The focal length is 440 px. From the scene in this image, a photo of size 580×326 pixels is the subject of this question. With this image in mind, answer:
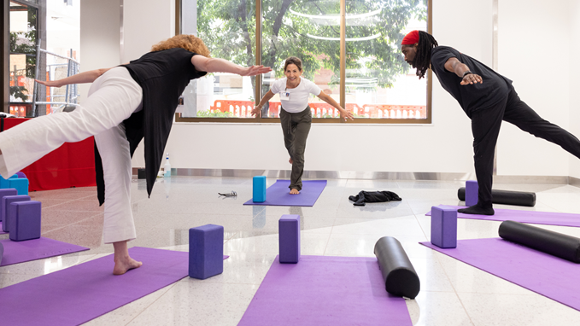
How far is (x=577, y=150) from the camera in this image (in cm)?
343

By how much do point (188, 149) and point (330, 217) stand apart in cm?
400

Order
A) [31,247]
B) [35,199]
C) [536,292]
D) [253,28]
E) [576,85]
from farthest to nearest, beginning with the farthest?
[253,28] > [576,85] > [35,199] > [31,247] > [536,292]

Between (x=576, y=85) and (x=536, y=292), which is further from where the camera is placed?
(x=576, y=85)

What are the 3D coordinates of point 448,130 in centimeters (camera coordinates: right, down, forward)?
(225, -47, 635)

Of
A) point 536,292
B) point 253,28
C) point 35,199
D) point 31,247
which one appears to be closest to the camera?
point 536,292

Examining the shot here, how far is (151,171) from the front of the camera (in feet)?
6.26

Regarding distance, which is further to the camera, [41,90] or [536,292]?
[41,90]

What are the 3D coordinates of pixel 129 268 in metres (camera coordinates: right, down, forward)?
(-0.75, 0.49, 2.06)

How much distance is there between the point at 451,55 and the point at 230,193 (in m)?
2.64

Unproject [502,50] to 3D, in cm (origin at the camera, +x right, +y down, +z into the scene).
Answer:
(284, -150, 595)

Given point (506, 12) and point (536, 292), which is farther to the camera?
point (506, 12)

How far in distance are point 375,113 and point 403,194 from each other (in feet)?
7.27

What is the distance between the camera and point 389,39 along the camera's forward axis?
264 inches

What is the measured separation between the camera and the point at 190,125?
22.6ft

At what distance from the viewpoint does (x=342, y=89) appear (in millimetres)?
6813

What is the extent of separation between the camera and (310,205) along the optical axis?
4023 mm

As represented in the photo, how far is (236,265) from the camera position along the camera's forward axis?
2.15 meters

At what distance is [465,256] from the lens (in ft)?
7.50

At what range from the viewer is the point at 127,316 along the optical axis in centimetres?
155

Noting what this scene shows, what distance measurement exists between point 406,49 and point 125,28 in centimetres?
496

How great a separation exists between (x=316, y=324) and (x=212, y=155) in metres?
5.62

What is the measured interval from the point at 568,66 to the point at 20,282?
645 cm
